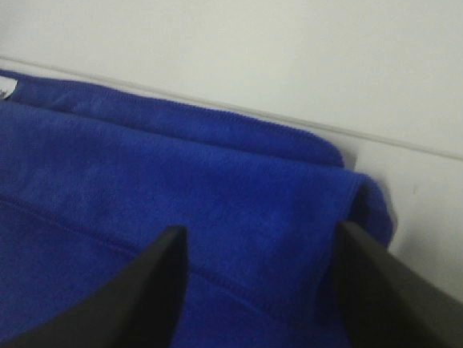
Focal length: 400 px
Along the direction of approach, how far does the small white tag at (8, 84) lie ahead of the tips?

7.9 inches

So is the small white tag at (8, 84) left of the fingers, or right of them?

Left

